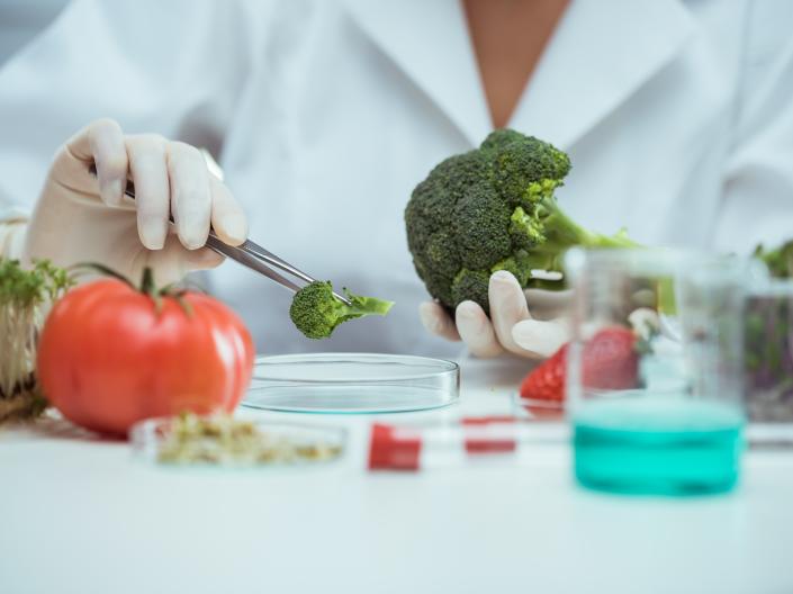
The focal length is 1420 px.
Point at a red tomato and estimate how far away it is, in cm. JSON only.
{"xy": [141, 356], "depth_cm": 51.6}
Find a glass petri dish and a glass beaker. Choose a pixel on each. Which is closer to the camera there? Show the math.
Glass petri dish: pixel (352, 383), depth ≈ 62.0 cm
Glass beaker: pixel (656, 370), depth ≈ 49.8 cm
Comparison: 49.8 < 62.0
Answer: glass beaker
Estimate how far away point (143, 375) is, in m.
0.517
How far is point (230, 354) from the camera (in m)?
0.535
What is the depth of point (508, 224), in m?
0.750
